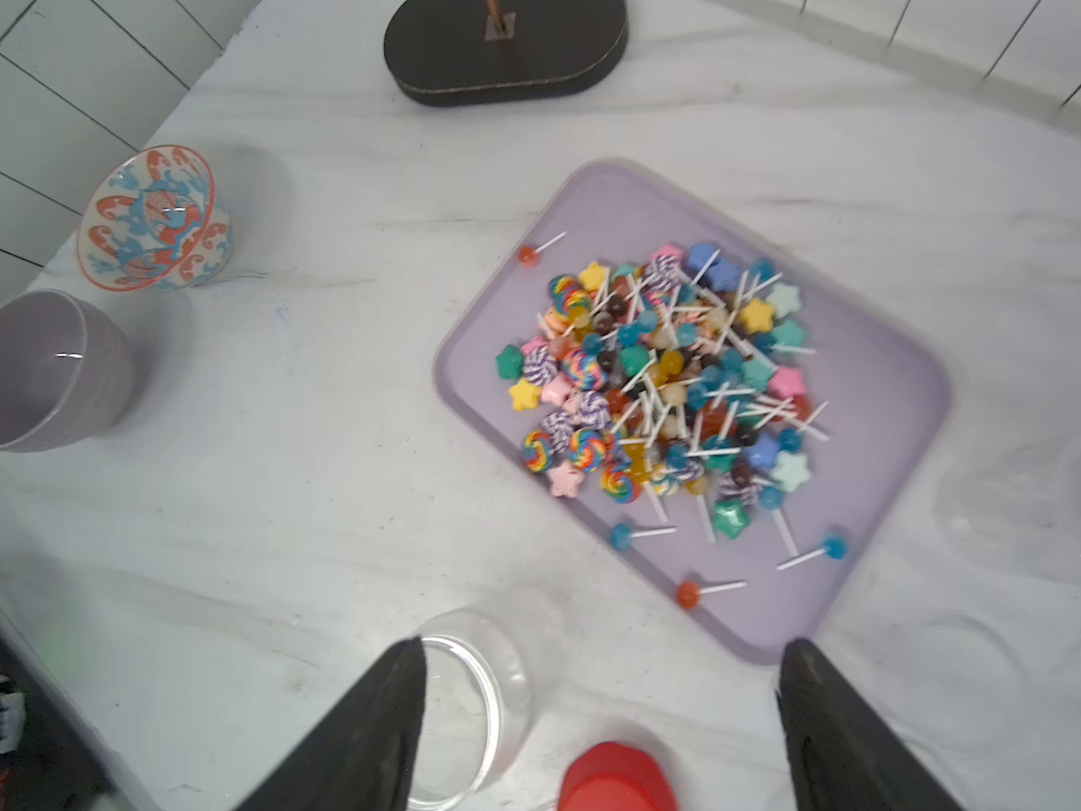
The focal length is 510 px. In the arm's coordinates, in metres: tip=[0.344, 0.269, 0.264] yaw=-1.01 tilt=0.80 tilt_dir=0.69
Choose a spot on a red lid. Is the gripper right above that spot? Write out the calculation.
Red lid: at (613, 789)
Where the gripper would land: (652, 596)
Offset right in the picture: about -0.023 m
Offset up in the picture: about -0.091 m
Picture right, in the arm's axes = (cos(yaw), sin(yaw)) = (cos(-1.01), sin(-1.01)) = (0.532, -0.847)
Picture up, in the arm's axes = (-sin(yaw), cos(yaw)) = (0.847, 0.532)
Move = offset right * picture right + offset up * picture up = -0.023 * (0.532, -0.847) + (-0.091) * (0.847, 0.532) = (-0.089, -0.029) m
Goal = tip + move = (0.344, 0.269) + (-0.089, -0.029) = (0.255, 0.240) m
Distance to move = sqrt((-0.089)^2 + (-0.029)^2) = 0.094 m
Lined up (within 0.02 m)? 0.094 >= 0.02, so no
